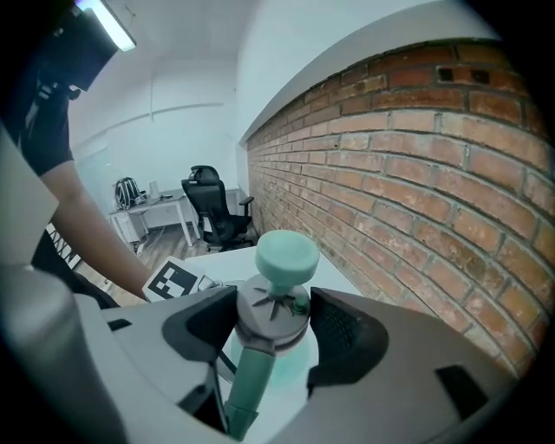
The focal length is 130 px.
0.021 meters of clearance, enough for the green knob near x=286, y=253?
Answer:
no
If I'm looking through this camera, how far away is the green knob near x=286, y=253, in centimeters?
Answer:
about 6.6 centimeters
